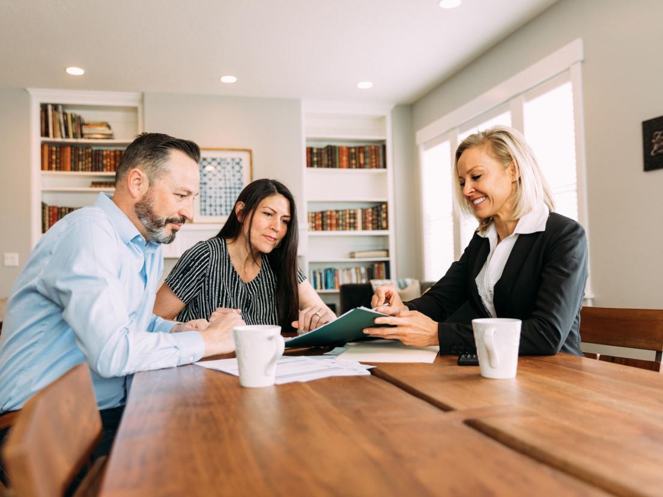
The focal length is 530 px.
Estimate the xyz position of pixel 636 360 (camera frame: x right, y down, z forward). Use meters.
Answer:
(0.81, 0.30, 1.43)

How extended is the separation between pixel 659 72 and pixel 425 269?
3.01 metres

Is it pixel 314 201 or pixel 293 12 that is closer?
pixel 293 12

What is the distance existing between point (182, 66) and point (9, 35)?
126 cm

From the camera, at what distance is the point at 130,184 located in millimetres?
1422

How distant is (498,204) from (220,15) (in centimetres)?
264

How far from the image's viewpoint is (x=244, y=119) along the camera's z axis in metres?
5.30

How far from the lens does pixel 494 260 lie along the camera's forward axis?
163 centimetres

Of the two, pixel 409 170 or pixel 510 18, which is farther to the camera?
pixel 409 170

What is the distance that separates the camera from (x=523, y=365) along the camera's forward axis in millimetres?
1081

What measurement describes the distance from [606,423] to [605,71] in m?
3.08

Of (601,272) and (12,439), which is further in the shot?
(601,272)

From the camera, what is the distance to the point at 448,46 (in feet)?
13.7

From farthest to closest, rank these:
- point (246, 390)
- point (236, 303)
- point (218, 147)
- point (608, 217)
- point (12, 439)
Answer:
point (218, 147) > point (608, 217) > point (236, 303) > point (246, 390) > point (12, 439)

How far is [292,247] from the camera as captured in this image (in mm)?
2185

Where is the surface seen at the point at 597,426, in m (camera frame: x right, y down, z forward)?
(0.32, 0.22, 0.65)

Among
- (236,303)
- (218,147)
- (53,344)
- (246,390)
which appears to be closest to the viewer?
(246,390)

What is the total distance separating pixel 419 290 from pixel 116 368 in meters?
4.08

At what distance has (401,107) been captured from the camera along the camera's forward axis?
5.83 m

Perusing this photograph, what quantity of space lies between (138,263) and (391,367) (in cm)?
73

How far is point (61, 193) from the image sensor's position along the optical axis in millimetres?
5169

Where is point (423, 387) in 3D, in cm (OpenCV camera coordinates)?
(15, 23, 88)

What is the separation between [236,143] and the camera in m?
5.28
